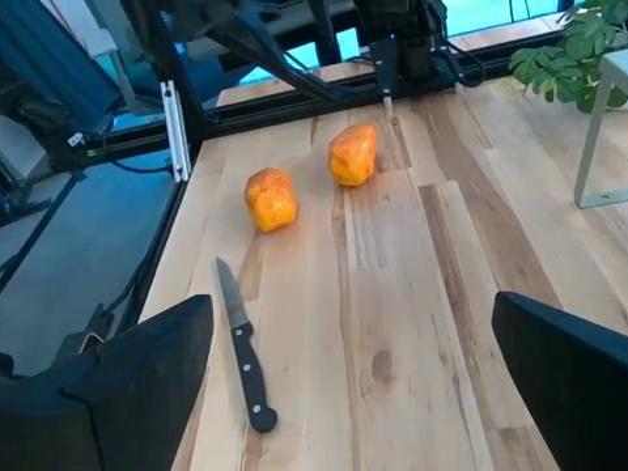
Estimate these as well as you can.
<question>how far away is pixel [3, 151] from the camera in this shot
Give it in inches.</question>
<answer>Looks like 100.1 in.</answer>
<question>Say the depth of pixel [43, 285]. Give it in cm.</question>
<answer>Its depth is about 182.5 cm.</answer>
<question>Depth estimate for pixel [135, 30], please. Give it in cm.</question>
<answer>Approximately 59.6 cm.</answer>
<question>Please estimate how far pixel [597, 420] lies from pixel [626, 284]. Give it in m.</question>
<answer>Around 0.343 m, point to point.</answer>
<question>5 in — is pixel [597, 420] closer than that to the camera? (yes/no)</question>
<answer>yes</answer>
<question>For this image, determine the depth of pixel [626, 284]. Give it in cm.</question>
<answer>Maybe 34.3 cm.</answer>
